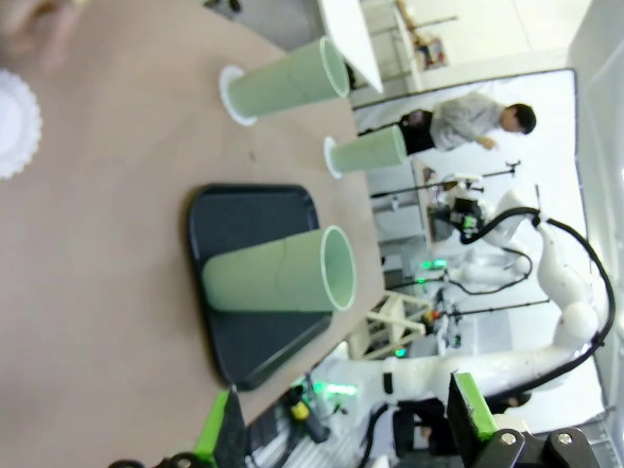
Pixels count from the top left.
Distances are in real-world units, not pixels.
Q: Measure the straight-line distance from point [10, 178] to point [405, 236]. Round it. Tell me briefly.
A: Approximately 9 ft.
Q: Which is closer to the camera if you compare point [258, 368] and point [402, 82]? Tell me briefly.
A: That would be point [258, 368].
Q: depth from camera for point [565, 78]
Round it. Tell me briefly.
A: Close to 8 ft.
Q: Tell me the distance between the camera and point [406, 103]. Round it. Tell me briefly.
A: 9 ft from the camera.
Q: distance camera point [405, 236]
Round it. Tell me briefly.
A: Maybe 9 ft.
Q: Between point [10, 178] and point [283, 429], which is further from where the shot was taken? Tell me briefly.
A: Point [283, 429] is further.
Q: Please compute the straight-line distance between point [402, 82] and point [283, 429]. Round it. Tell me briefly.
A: 11 ft
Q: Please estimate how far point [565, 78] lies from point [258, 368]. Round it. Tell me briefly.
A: My estimate is 11 ft.
